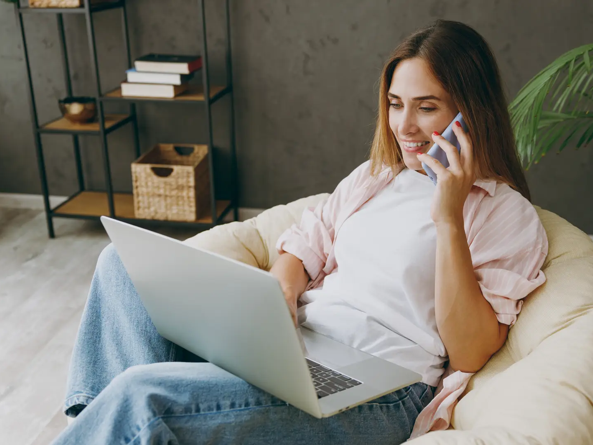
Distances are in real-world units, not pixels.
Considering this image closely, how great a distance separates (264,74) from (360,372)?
2013 mm

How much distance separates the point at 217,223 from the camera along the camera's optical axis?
2.98 meters

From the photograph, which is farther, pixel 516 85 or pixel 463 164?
pixel 516 85

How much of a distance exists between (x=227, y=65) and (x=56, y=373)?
4.77 feet

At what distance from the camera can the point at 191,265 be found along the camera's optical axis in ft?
3.30

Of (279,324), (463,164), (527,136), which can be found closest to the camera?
(279,324)

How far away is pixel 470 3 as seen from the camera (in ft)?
8.79

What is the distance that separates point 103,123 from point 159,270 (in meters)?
1.88

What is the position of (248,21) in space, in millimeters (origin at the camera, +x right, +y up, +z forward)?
(-200, 830, 2892)

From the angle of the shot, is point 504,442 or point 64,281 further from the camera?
point 64,281

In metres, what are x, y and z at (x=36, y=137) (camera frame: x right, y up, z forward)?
(-1.10, 0.36, 2.98)

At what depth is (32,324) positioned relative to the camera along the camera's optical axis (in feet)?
7.75

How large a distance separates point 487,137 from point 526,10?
5.04 feet

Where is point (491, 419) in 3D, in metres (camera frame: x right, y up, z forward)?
(0.30, -0.30, 1.07)

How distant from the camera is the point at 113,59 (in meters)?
3.07

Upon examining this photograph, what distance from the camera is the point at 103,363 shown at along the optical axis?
4.38 feet

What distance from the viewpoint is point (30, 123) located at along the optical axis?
327cm

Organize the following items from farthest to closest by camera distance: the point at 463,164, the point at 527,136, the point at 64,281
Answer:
the point at 64,281 → the point at 527,136 → the point at 463,164

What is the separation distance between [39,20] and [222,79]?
84cm

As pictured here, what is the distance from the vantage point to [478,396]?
1.19 metres

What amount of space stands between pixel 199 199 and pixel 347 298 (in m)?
1.70

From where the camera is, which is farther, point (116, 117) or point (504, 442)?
point (116, 117)

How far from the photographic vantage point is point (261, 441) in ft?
3.49
